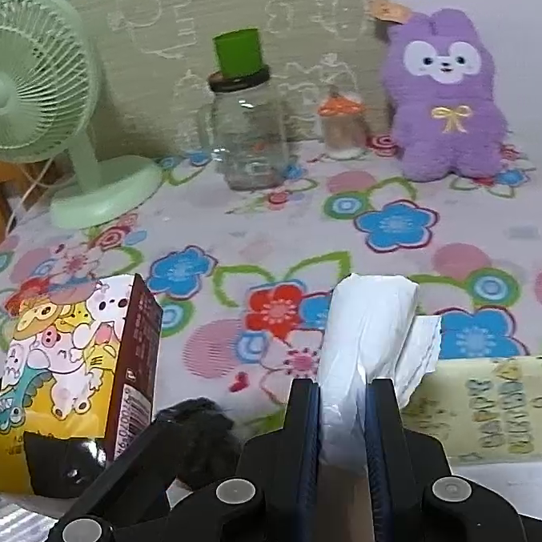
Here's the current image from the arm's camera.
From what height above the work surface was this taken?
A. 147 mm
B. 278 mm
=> B.
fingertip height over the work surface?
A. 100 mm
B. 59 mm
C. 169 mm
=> C.
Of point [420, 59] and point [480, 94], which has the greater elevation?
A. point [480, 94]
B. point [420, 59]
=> B.
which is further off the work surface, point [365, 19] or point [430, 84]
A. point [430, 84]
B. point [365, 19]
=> B.
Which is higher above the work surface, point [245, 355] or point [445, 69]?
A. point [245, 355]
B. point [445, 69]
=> B.
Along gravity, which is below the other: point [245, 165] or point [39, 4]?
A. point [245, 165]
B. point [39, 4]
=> A.
